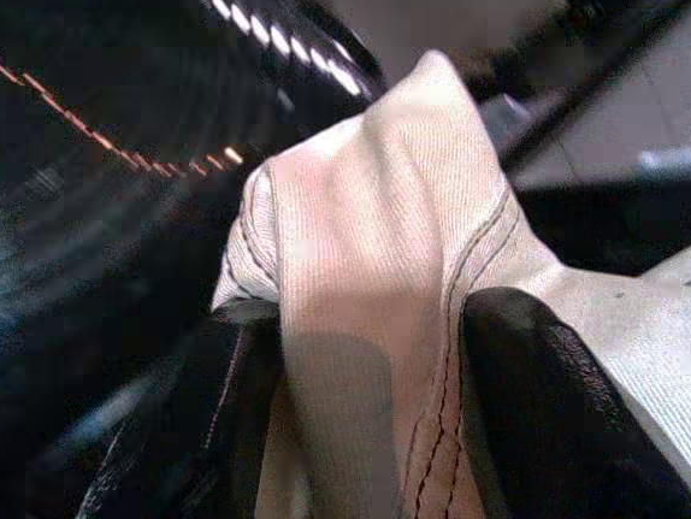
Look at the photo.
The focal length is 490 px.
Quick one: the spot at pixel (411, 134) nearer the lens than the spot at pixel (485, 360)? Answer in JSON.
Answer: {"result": false}
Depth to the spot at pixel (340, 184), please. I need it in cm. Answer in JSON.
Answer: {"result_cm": 10.0}
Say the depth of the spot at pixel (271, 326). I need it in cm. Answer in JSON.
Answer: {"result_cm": 8.2}
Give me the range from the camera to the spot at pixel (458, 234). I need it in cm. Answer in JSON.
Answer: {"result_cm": 10.2}
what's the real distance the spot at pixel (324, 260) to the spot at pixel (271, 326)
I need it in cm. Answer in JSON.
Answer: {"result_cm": 1.4}
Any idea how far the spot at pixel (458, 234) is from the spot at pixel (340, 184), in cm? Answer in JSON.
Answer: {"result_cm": 2.6}
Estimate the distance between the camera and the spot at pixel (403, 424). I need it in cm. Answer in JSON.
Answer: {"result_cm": 8.0}
